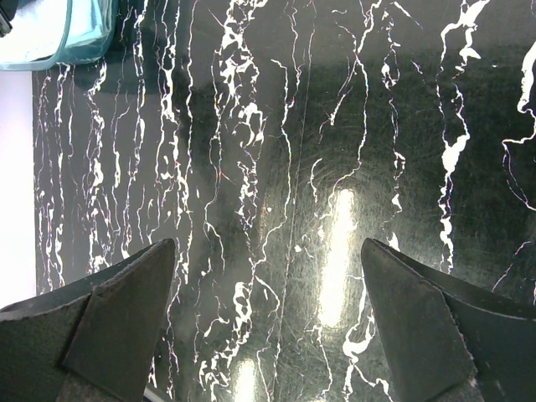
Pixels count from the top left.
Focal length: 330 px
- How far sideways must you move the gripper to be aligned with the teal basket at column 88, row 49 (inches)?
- Best guess: 9.7 in left.
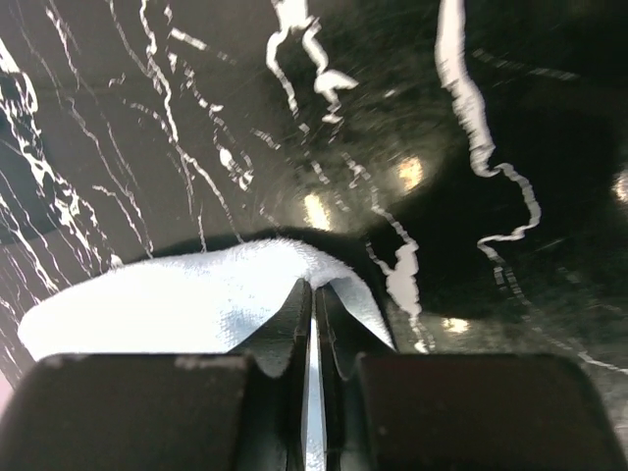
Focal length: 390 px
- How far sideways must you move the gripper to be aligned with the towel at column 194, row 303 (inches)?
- Best guess: 2.4 in left.
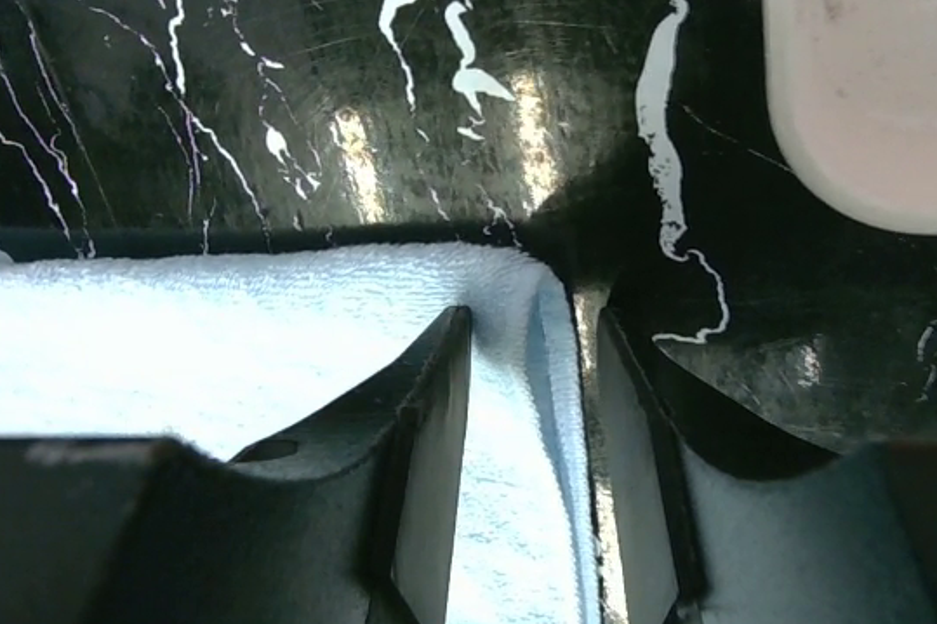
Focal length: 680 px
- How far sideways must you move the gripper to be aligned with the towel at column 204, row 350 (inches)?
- Best guess: 3.7 in left.
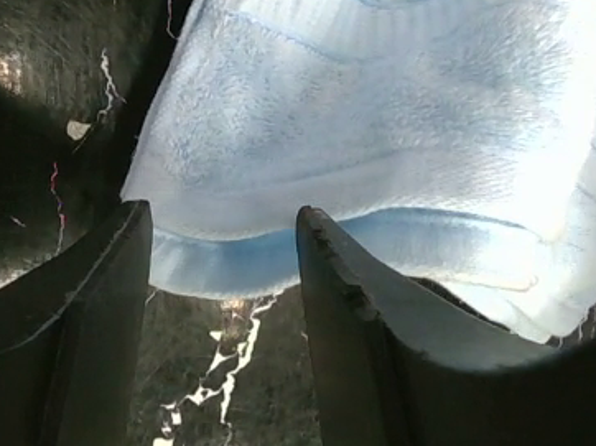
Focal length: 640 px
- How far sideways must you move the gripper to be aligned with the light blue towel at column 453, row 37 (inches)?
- Best guess: 2.6 in right.
